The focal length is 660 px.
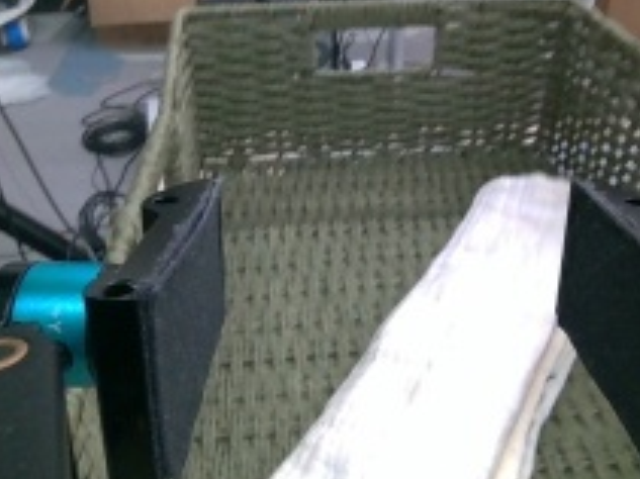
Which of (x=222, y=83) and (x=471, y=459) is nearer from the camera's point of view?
(x=471, y=459)

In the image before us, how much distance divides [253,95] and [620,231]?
0.375 meters

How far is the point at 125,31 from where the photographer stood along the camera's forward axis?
253.7 cm

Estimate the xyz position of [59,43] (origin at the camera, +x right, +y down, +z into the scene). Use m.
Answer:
(-1.028, -0.774, 2.551)

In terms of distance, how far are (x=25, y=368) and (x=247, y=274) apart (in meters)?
0.307

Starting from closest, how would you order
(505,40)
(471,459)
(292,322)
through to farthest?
(471,459), (292,322), (505,40)

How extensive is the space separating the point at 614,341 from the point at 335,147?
0.388 metres

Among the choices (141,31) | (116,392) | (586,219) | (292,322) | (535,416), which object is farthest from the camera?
(141,31)

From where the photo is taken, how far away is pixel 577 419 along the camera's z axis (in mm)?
292

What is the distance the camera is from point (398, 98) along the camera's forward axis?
0.450 metres

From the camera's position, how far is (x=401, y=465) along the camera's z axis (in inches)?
9.72

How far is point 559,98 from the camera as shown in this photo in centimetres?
43.9

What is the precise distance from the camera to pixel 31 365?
2.60 inches

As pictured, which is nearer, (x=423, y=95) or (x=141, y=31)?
(x=423, y=95)

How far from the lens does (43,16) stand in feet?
9.231

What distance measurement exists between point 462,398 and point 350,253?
0.135m

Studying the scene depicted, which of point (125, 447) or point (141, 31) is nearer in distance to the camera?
point (125, 447)

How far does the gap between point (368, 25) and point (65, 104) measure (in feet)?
6.304

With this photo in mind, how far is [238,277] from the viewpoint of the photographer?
371mm

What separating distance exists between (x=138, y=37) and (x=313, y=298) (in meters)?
2.430

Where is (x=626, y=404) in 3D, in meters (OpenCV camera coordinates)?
(0.040, 0.021, 0.086)

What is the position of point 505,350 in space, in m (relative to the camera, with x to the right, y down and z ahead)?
(0.081, 0.048, 0.289)

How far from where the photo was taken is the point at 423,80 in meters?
0.443
